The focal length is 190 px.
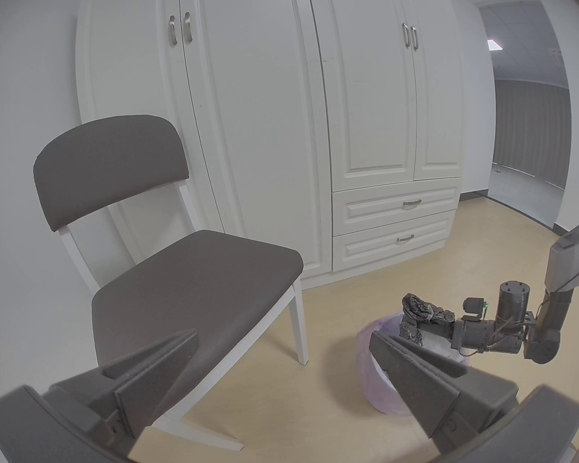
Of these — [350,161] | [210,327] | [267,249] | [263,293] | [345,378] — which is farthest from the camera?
[350,161]

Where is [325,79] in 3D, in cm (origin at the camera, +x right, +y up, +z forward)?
(11.6, 47.9, 49.7)

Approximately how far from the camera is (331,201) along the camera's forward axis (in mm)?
685

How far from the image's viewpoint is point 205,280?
1.032 feet

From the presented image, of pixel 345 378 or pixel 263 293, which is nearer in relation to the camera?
pixel 263 293

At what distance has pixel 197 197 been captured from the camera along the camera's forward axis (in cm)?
57.4

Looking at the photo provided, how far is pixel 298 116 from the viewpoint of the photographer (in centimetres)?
53.6

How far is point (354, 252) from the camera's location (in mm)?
816

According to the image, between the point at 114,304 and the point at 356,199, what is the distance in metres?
0.783

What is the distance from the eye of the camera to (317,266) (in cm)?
80.5

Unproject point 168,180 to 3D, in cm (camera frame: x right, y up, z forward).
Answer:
(-32.2, 14.0, 44.4)

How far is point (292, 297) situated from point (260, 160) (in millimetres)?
421

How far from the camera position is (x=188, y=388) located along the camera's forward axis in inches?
6.19

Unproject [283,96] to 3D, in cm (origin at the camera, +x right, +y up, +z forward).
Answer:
(-1.6, 40.8, 49.9)

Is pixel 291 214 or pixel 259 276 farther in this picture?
pixel 291 214

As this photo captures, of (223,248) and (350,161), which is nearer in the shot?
(223,248)

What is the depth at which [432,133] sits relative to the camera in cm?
64.7

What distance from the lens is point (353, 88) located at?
0.524 meters

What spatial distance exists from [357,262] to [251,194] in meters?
0.568

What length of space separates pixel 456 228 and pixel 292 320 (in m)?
1.484

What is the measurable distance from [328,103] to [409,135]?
0.368 m

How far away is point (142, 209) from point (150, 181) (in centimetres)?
20.9

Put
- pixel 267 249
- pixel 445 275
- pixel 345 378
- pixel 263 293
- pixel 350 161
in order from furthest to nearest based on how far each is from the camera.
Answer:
pixel 445 275 > pixel 350 161 > pixel 345 378 > pixel 267 249 > pixel 263 293
